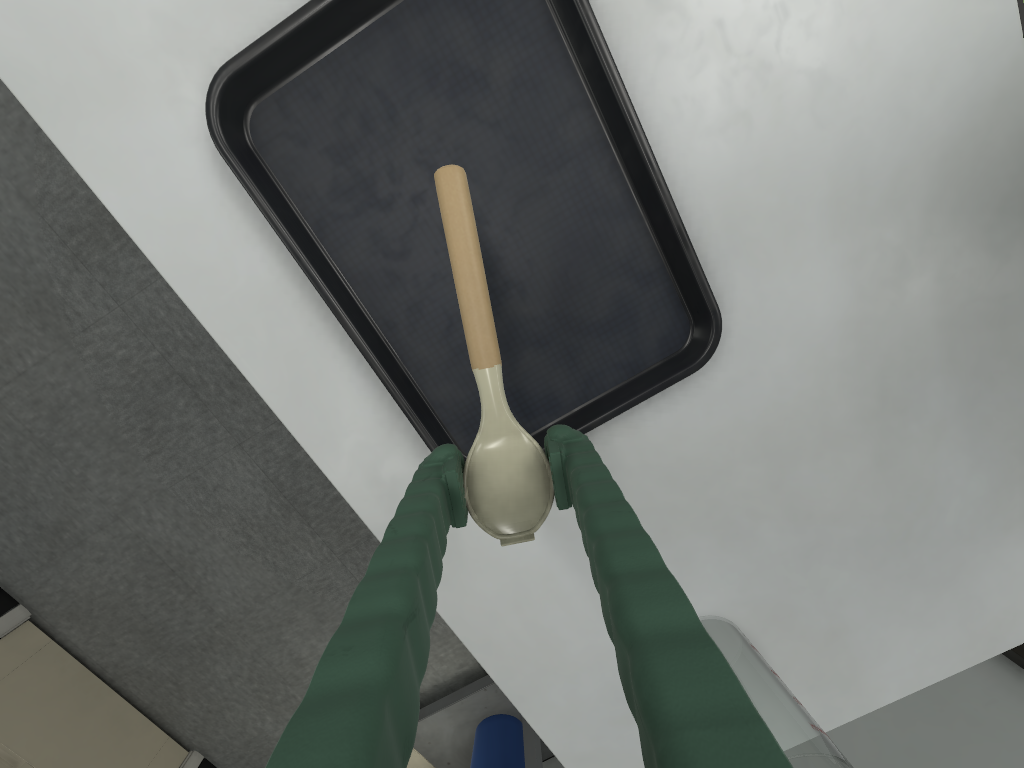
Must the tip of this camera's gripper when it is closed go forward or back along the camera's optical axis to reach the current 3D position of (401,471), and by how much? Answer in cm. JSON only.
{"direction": "forward", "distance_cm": 15.3}

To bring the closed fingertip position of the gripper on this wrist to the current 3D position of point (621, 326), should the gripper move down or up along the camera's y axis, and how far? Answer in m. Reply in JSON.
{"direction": "up", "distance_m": 0.109}

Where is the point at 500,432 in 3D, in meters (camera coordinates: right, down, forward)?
(-0.007, 0.029, 0.219)

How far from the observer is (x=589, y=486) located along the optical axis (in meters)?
0.148

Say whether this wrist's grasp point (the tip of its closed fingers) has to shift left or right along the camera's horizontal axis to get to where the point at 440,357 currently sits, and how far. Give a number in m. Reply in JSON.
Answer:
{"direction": "left", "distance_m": 0.066}

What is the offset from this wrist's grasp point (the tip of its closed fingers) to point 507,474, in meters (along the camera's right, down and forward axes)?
(0.001, 0.000, -0.015)

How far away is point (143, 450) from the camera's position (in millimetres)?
1137

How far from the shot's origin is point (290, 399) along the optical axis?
357 millimetres

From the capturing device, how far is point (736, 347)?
36.4cm

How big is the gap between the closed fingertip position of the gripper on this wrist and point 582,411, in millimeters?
160

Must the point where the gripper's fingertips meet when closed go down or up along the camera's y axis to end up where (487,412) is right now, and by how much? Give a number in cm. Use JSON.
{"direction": "up", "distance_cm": 3.6}

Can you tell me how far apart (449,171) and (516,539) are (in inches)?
8.33

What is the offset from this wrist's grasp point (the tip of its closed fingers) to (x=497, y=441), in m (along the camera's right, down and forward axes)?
(-0.006, -0.018, -0.008)

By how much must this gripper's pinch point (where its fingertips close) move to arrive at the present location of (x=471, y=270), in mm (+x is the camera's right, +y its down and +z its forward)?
(-21, -119, -16)

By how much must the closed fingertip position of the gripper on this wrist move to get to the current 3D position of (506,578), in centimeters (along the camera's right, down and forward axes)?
(-0.3, 17.3, 19.2)

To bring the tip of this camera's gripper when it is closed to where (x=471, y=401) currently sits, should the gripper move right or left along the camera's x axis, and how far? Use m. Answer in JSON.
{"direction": "left", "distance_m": 0.038}

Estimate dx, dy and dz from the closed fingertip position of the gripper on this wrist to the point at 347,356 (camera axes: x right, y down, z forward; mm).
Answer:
(-156, -80, 122)

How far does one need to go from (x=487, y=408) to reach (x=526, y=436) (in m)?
0.030

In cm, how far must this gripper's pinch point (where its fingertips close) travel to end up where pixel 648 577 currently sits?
14.2
